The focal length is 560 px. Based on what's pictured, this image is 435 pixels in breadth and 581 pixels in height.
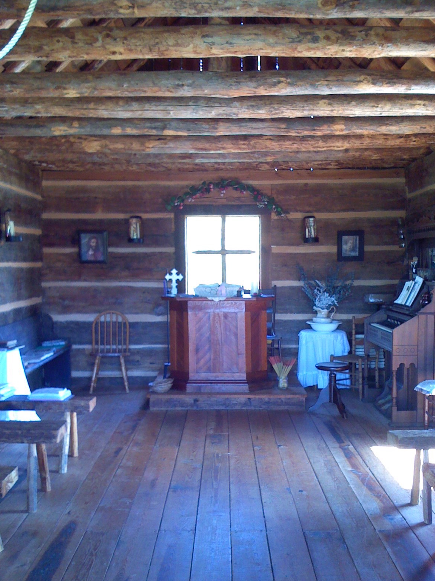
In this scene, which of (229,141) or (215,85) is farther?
(229,141)

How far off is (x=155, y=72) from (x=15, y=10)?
1.24m

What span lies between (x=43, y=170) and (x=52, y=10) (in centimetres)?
429

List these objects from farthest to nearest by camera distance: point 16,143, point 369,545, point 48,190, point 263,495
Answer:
point 48,190
point 16,143
point 263,495
point 369,545

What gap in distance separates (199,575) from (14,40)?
306cm

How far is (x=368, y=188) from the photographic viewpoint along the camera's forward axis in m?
7.62

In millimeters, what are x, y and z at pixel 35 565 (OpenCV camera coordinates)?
(-1012, 1528, 3134)

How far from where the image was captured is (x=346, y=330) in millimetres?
7699

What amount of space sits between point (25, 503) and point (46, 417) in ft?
3.39

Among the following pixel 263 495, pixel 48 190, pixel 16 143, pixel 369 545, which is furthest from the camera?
pixel 48 190

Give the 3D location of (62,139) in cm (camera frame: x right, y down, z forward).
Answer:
(-169, -164, 616)

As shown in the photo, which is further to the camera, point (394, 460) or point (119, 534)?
point (394, 460)

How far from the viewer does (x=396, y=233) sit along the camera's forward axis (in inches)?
301

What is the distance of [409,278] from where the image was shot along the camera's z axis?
277 inches

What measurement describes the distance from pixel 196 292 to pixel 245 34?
129 inches

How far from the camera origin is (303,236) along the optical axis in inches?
301

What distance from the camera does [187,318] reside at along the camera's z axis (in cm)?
651

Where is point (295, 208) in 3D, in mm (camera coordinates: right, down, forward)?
(1064, -1114, 7652)

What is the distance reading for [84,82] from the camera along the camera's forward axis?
14.6ft

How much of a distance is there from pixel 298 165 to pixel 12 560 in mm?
5660

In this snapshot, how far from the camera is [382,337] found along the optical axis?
20.2 ft

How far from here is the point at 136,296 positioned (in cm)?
775

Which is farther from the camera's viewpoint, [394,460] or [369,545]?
[394,460]
